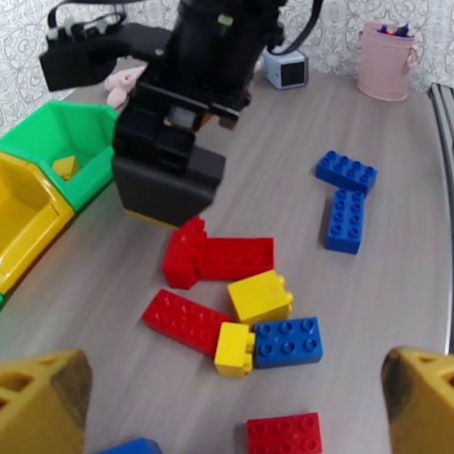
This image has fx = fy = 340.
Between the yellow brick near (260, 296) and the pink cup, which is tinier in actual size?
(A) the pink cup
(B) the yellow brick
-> B
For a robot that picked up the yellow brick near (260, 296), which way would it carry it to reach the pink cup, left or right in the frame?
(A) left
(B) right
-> B
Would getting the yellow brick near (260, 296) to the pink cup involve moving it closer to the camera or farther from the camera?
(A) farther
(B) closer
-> A
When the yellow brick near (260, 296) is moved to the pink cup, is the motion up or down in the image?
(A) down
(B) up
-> B
